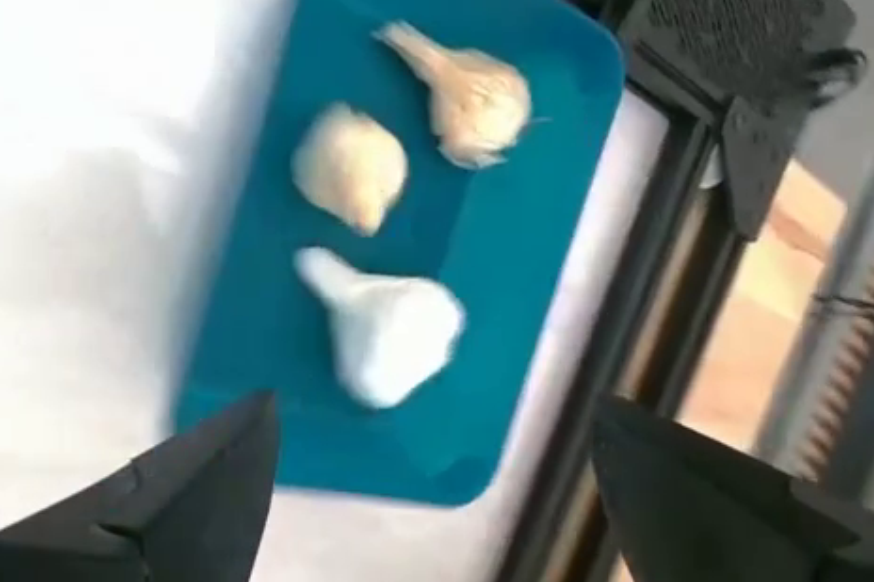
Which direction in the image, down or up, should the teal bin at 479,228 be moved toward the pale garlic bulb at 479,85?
Up.

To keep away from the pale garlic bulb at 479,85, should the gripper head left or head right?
Left.

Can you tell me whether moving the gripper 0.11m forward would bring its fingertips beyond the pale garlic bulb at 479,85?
Nope.

